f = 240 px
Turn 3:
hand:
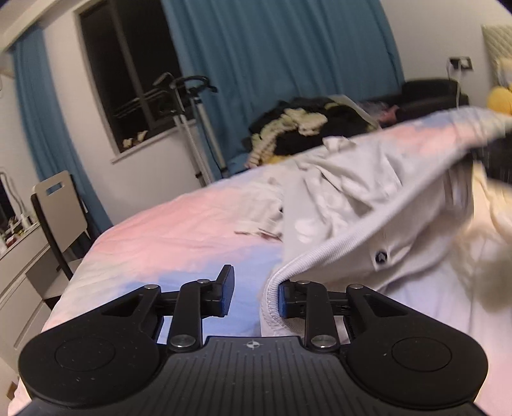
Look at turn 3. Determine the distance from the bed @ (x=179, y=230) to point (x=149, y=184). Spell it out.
One thousand three hundred thirty-seven millimetres.

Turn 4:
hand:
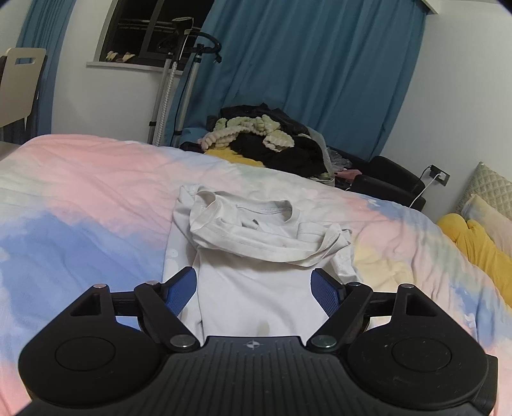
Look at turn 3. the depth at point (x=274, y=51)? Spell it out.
One thousand three hundred forty-one millimetres.

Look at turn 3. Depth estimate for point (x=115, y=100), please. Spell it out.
One thousand four hundred fifty-eight millimetres.

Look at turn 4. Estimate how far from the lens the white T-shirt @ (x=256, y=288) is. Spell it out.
Two hundred fifty-two millimetres.

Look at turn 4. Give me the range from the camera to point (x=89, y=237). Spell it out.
Two hundred fifty-three millimetres.

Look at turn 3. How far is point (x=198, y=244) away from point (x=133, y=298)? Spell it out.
Three hundred four millimetres.

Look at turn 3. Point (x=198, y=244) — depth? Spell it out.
Three hundred eighty-six millimetres.

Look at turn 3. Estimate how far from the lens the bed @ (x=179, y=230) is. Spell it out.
Four hundred fifty-four millimetres.

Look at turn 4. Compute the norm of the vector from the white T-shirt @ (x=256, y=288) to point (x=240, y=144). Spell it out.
One thousand one hundred four millimetres.

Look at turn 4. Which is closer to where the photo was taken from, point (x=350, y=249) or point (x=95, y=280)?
Point (x=95, y=280).

